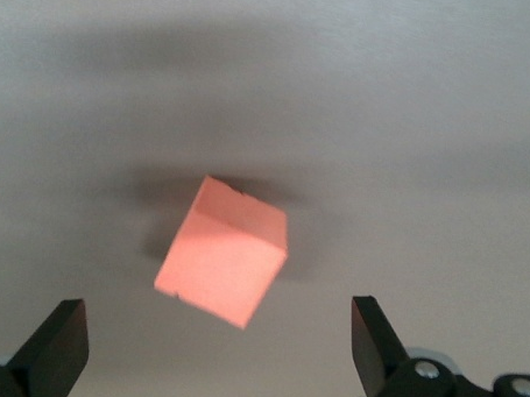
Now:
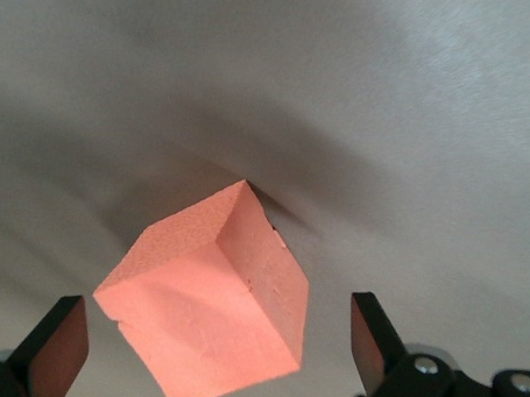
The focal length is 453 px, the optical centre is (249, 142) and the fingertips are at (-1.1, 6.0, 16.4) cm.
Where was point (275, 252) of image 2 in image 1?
[249, 204]
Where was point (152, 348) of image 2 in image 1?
[194, 282]
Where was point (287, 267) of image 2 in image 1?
[263, 209]
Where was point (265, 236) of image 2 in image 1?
[237, 199]
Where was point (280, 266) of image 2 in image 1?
[256, 210]
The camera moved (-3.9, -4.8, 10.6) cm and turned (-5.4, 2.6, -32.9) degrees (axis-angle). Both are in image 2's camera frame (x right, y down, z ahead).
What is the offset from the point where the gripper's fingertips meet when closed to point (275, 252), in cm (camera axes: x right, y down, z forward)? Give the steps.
Match in image 1: (249, 204)
Lens distortion: small
With the camera's turn undone = (249, 204) rotated by (5.4, -2.6, 32.9) degrees = (208, 148)
Parallax in y = 148 − 252 = -104 px
Pixels from centre = 148 − 142 = 6 px
Depth = (focal length × move down − pixels from centre × move ahead) ÷ parallax = (453 × (-4.8) − 6 × 10.6) ÷ (-104) = (-2174.4 − 63.6) ÷ (-104) = -2238 ÷ (-104) = 21.5 cm
Right of the camera = (x − centre x) × depth ÷ focal length = (275 − 249) × 21.5 ÷ 453 = 1.2 cm
Down from the camera = (y − centre y) × depth ÷ focal length = (252 − 142) × 21.5 ÷ 453 = 5.2 cm
Offset = (right, down, depth) − fingertips = (1.2, 5.2, 21.5) − (-1.1, 6.0, 16.4) = (2.3, -0.8, 5.1) cm
Would the fingertips close on that exact spot? no
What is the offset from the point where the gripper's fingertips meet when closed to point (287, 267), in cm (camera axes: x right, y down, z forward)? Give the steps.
Match in image 1: (263, 209)
Lens distortion: small
With the camera's turn undone = (263, 209) rotated by (5.4, -2.6, 32.9) degrees = (217, 159)
Parallax in y = 159 − 267 = -108 px
Pixels from centre = 159 − 142 = 17 px
Depth = (focal length × move down − pixels from centre × move ahead) ÷ parallax = (453 × (-4.8) − 17 × 10.6) ÷ (-108) = (-2174.4 − 180.2) ÷ (-108) = -2354.6 ÷ (-108) = 21.8 cm
Right of the camera = (x − centre x) × depth ÷ focal length = (287 − 249) × 21.8 ÷ 453 = 1.8 cm
Down from the camera = (y − centre y) × depth ÷ focal length = (267 − 142) × 21.8 ÷ 453 = 6.0 cm
Offset = (right, down, depth) − fingertips = (1.8, 6.0, 21.8) − (-1.1, 6.0, 16.4) = (2.9, 0.0, 5.4) cm
Would the fingertips close on that exact spot? no
